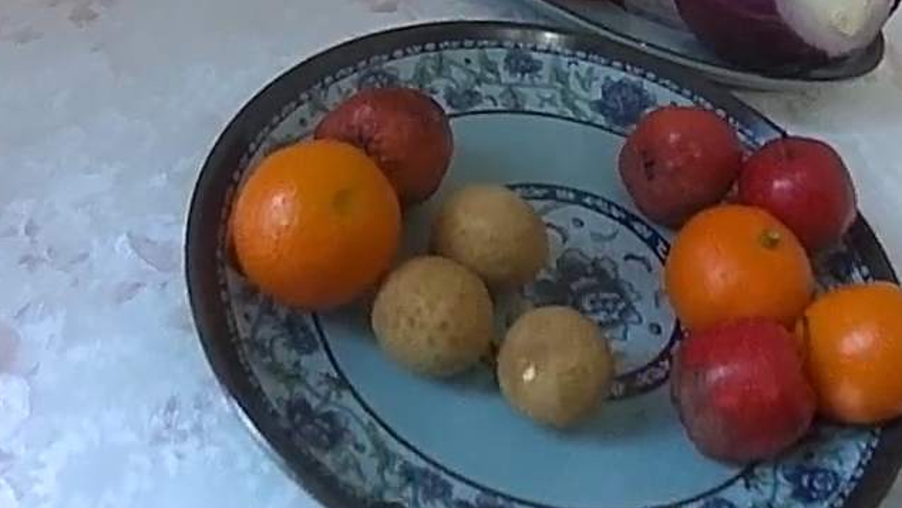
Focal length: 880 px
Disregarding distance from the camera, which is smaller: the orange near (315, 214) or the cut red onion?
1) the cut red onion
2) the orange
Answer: 2
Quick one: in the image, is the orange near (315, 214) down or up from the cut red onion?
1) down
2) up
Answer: 1
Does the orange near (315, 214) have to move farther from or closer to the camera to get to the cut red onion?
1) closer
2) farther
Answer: 2
